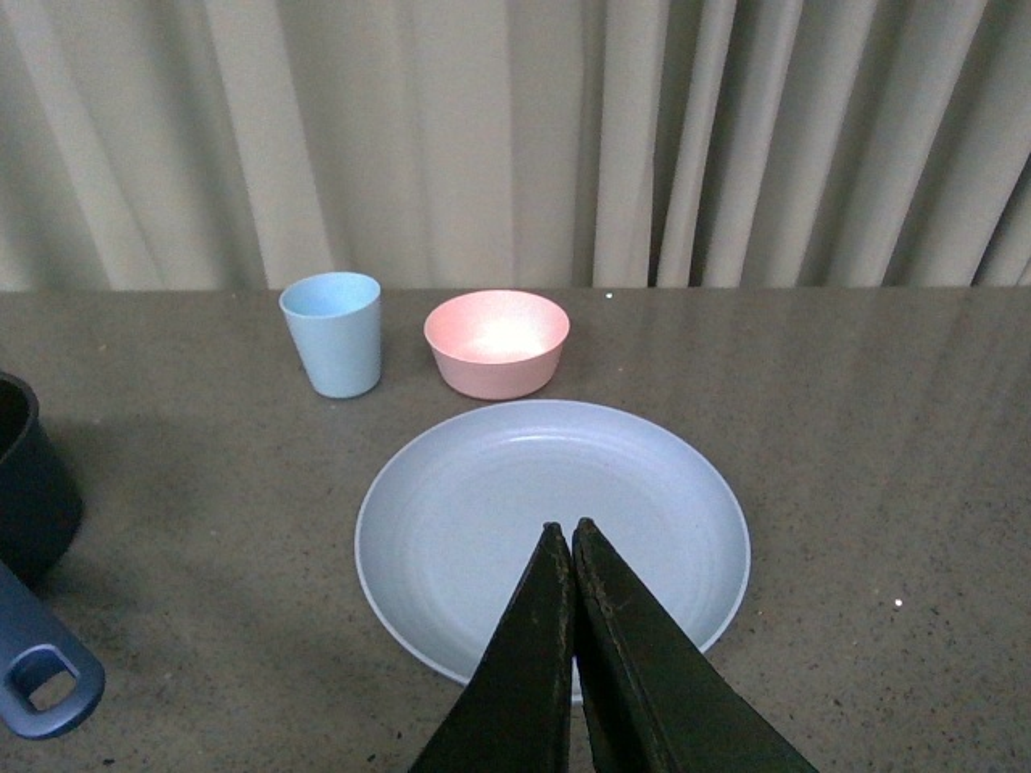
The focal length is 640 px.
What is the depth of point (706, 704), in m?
0.063
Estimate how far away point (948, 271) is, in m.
0.671
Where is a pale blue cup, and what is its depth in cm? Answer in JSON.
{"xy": [334, 334], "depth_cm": 47.3}
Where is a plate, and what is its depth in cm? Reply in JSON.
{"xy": [456, 508], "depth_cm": 40.6}
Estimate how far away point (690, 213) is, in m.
0.635
